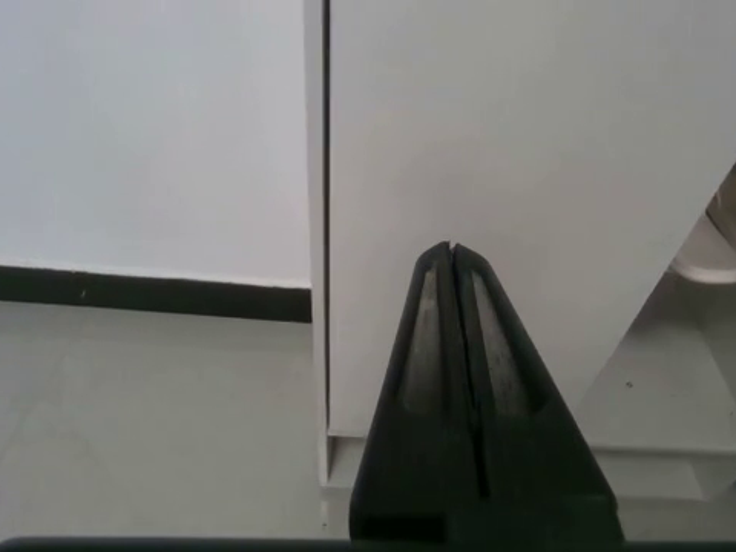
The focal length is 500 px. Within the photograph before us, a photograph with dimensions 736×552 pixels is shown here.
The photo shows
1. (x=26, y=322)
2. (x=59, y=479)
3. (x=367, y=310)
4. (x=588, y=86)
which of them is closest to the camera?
(x=588, y=86)

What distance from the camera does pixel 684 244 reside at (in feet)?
1.553

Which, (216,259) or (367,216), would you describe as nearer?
(367,216)

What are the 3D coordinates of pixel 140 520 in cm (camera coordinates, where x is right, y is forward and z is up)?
(-29.3, 66.9, -31.7)

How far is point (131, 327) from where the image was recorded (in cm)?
86.7

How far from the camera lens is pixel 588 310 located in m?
0.412

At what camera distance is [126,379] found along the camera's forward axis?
0.805 m

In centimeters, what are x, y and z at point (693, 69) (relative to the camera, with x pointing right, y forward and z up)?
(18.6, 27.1, 11.8)

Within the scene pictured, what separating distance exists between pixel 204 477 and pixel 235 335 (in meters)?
0.239

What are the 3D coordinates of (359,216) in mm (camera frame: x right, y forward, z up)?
(-5, 350, 41)

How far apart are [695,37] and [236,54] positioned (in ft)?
1.590

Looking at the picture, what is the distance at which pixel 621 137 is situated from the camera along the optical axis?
0.302m

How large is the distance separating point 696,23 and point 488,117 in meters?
0.119

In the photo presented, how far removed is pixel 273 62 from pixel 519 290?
399mm

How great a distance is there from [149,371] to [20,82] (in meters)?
0.427

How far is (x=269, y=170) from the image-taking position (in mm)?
696

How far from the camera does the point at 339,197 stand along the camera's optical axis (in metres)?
0.339

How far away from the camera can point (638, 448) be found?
60.3 centimetres

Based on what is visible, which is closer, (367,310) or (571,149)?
(571,149)

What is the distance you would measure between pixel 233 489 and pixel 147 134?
48.6 centimetres

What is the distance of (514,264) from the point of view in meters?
0.378

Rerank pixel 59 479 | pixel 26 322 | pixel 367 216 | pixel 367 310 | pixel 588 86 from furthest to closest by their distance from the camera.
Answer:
pixel 26 322 > pixel 59 479 > pixel 367 310 > pixel 367 216 > pixel 588 86

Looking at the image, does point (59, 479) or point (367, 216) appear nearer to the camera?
point (367, 216)
